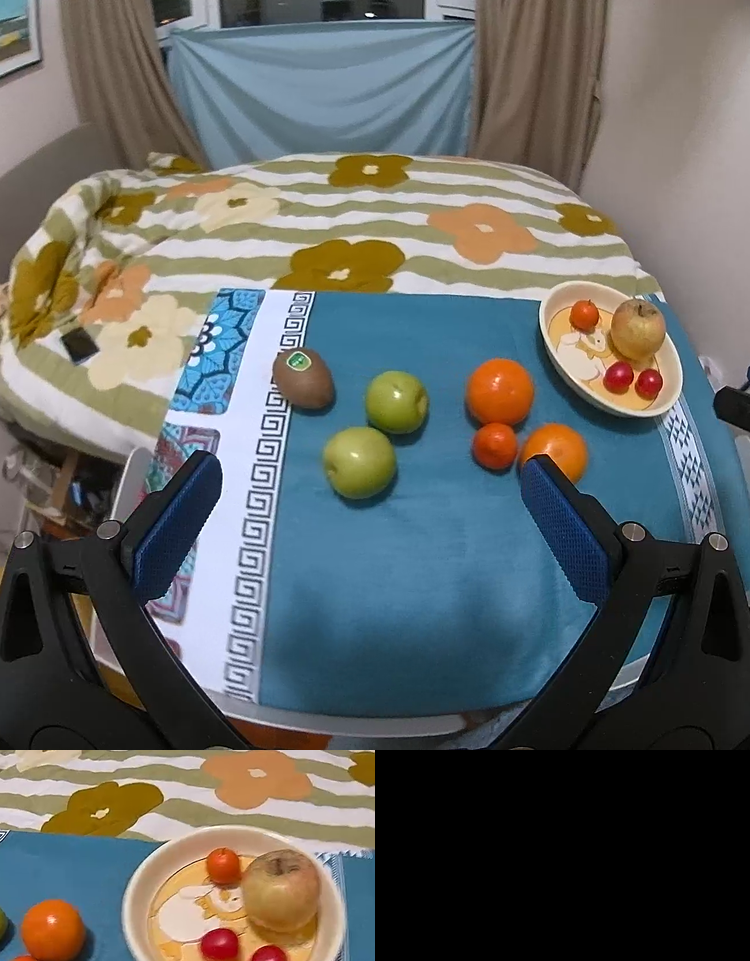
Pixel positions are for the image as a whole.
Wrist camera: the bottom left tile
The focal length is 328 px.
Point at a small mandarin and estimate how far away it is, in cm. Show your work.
Pixel: (223, 865)
Edge pixels: (222, 847), (224, 886)
Span in pixels = sqrt((224 - 222)^2 + (886 - 847)^2) = 39 px
Real span ≈ 3.9 cm
Depth = focal length * real span / span in pixels = 328 * 3.9 / 39 = 32.8 cm
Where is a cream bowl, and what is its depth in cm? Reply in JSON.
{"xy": [143, 950], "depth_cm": 26.8}
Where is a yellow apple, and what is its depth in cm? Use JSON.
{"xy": [281, 890], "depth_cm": 24.0}
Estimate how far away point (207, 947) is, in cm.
26.6
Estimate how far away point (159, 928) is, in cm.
30.8
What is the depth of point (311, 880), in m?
0.24
